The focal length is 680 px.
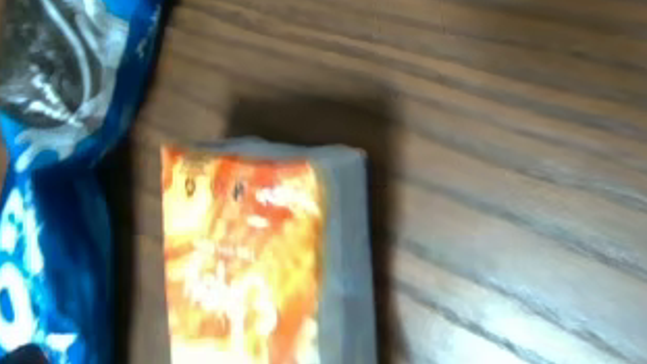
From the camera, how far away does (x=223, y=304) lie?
163mm

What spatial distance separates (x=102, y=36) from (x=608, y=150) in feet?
0.440

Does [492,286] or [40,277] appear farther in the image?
[40,277]

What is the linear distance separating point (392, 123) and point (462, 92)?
0.066ft

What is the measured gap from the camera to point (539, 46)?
0.144 metres

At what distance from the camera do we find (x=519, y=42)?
14.6 centimetres

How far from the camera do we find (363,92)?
0.557 feet

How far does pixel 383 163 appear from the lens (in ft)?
0.557

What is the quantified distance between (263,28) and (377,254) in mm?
68

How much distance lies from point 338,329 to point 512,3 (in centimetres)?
8.5

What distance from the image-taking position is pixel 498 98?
0.151 meters

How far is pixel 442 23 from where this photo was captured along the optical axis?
6.11 inches

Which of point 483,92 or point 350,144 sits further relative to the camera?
point 350,144

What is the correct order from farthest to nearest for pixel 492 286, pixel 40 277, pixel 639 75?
pixel 40 277, pixel 492 286, pixel 639 75

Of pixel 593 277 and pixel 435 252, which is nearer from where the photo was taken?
pixel 593 277

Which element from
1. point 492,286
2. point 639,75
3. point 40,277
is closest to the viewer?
point 639,75

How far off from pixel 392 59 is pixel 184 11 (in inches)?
2.76

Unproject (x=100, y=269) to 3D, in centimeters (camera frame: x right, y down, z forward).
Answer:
(-6.9, 2.7, 21.8)

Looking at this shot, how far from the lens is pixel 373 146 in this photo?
17.1cm

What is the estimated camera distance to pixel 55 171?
0.652ft

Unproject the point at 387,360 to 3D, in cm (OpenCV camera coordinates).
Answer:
(1.7, 4.7, 17.9)

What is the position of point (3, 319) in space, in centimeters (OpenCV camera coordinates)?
(-10.0, 4.3, 22.1)
